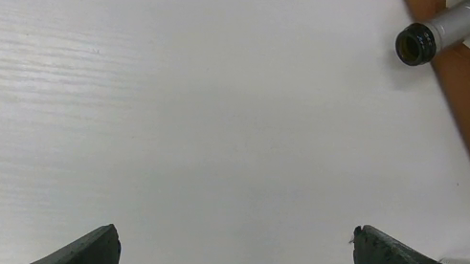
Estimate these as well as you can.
- Because of the black cap @ (414, 39), which side of the frame is the safe lane, right or left?
- left
- Going by the picture, should the black cap @ (414, 39) be shifted right or left to make it less off-centre?
- left
